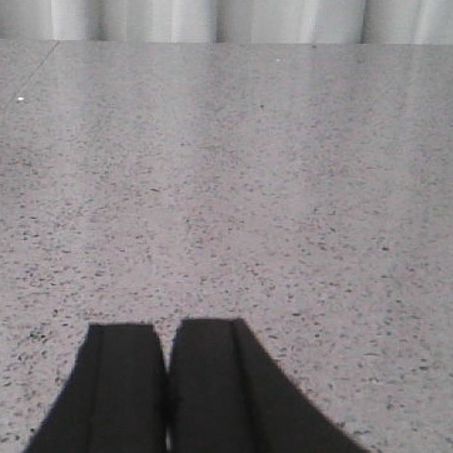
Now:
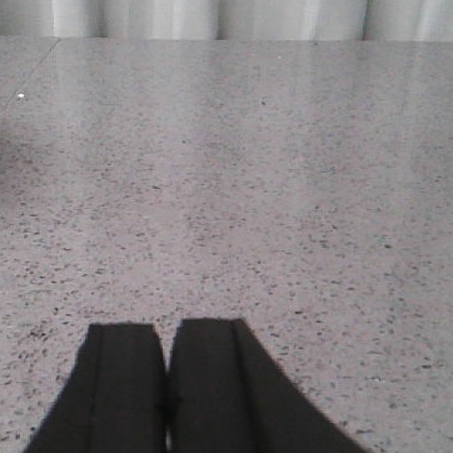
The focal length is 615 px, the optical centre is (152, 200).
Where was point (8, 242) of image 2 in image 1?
[7, 244]
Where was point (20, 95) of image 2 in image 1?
[20, 98]
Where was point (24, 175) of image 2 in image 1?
[24, 178]
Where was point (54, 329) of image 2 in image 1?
[53, 331]
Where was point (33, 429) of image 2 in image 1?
[32, 431]
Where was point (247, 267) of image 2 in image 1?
[245, 269]
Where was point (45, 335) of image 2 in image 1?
[45, 337]
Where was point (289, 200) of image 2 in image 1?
[287, 203]
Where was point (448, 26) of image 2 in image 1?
[446, 29]
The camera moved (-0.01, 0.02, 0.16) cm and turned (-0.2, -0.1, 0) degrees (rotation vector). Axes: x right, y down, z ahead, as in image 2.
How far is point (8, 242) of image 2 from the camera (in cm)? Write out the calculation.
In image 1: (7, 244)
Lens distortion: small
Without the rotation = (7, 244) rotated by (0.2, 0.1, 0) degrees = (8, 242)
Shift in x = 8 - 8 = 0 px, too small to triangulate
Estimated depth: about 30.0 cm
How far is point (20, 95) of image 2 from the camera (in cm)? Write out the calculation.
In image 1: (20, 98)
Lens distortion: small
Without the rotation = (20, 98) rotated by (0.2, 0.1, 0) degrees = (21, 96)
Shift in x = 21 - 20 = 1 px, too small to triangulate
Estimated depth: about 49.7 cm
